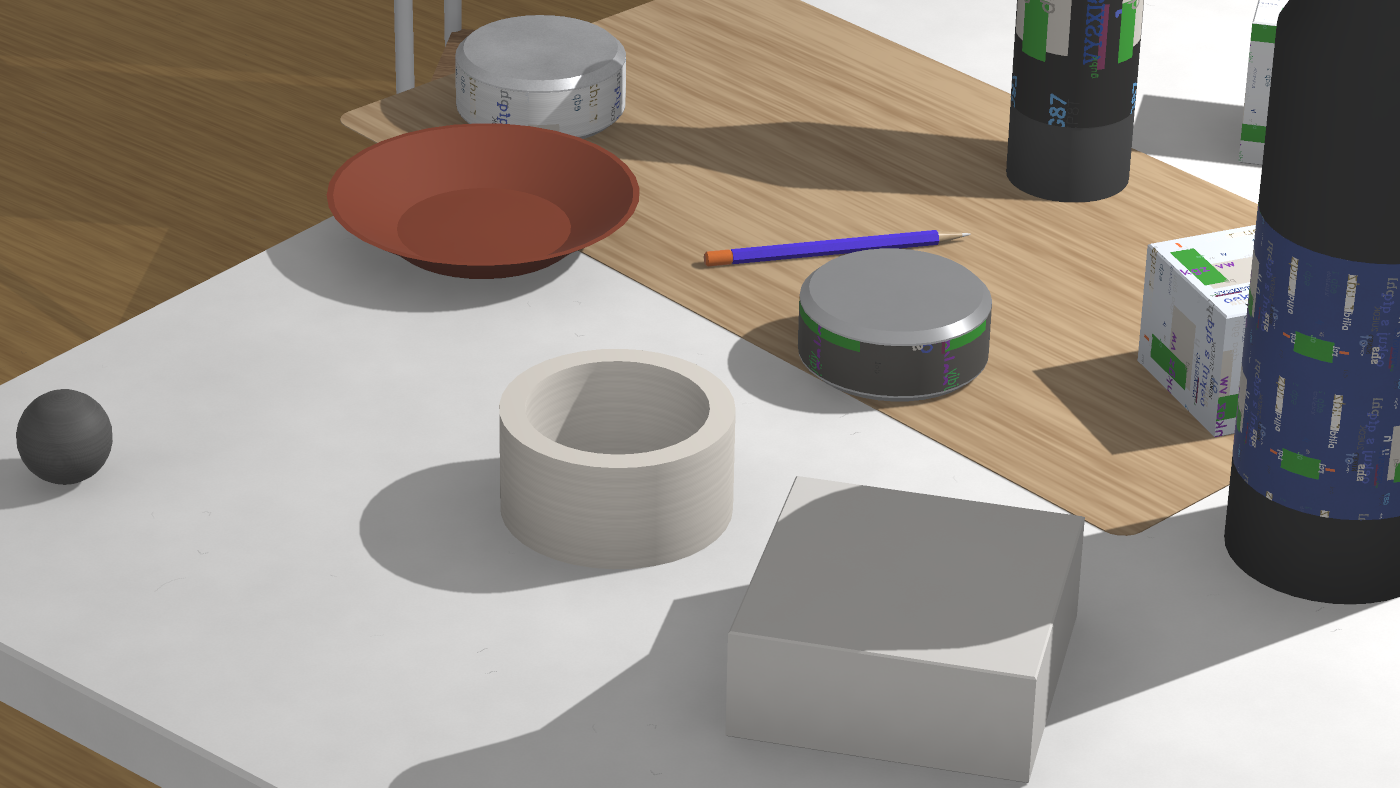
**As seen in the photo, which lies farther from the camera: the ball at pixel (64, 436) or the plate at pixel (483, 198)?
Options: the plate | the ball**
the plate

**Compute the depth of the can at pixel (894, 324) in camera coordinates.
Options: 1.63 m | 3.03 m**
1.63 m

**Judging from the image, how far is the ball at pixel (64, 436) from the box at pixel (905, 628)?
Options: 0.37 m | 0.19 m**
0.37 m

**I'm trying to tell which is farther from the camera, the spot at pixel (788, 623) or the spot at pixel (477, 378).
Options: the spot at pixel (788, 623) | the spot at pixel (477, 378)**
the spot at pixel (477, 378)

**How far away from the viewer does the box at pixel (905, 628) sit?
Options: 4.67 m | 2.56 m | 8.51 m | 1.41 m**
1.41 m

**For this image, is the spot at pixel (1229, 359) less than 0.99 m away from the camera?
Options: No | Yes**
No

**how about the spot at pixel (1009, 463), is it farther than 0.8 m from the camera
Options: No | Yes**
Yes

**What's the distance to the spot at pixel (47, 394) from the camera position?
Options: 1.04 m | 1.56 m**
1.56 m

